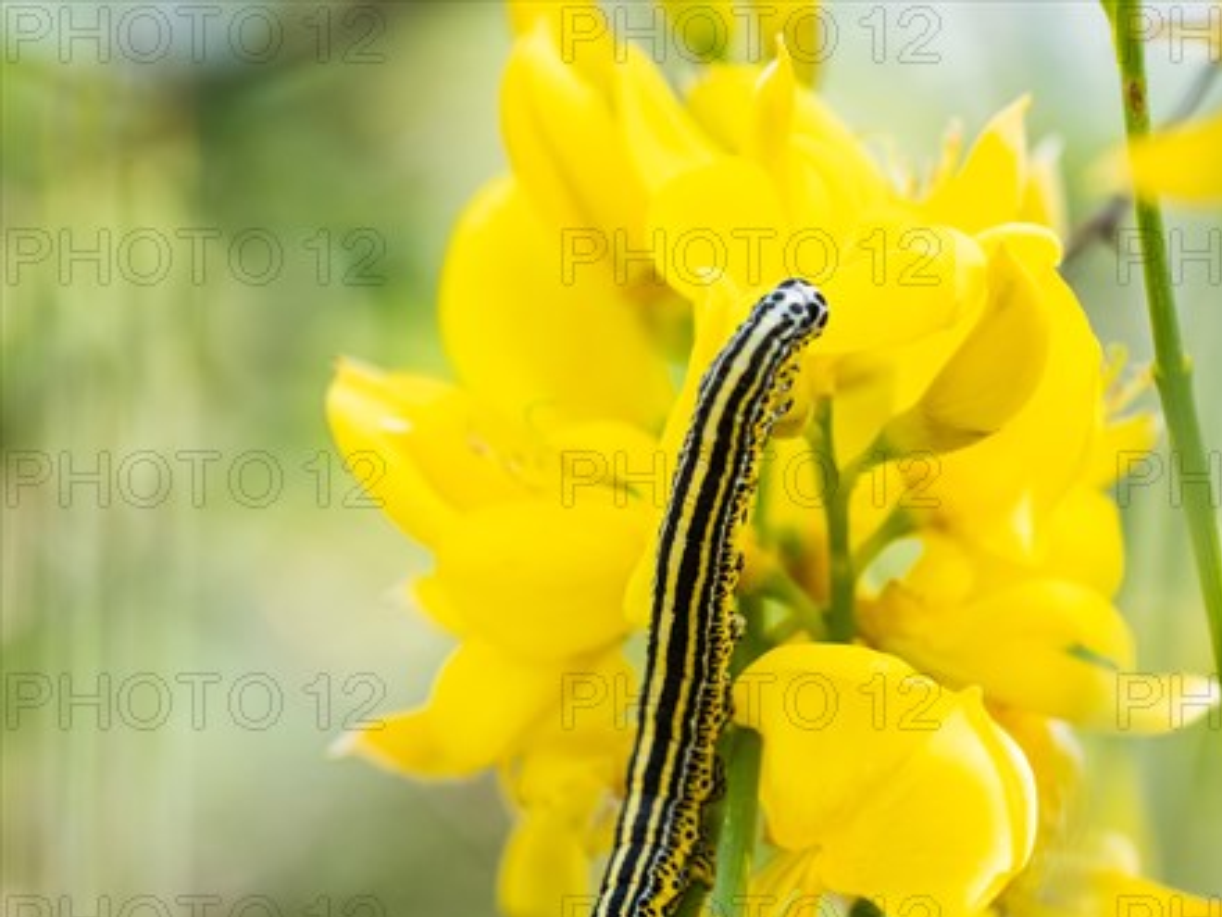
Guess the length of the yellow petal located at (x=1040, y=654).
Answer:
It comes to about 2.2 centimeters.
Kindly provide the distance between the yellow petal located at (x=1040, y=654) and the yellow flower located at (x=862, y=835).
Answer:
Approximately 2.0 centimeters.
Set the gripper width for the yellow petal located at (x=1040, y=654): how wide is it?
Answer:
I'd estimate 0.8 centimeters.
